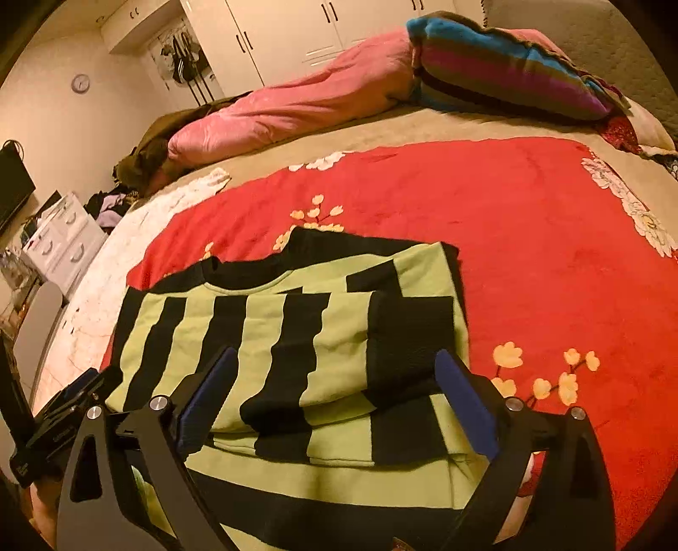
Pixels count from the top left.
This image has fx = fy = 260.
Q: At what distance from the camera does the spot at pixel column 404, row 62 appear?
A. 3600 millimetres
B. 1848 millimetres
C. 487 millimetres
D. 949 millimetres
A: C
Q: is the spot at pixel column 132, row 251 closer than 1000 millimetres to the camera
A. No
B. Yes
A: B
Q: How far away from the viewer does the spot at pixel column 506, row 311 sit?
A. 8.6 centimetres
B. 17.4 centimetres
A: B
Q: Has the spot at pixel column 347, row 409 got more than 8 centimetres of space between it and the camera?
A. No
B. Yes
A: B
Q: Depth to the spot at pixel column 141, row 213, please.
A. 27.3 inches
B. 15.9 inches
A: A
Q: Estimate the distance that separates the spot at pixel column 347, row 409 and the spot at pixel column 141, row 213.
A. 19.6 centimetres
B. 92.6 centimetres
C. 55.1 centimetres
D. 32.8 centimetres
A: B
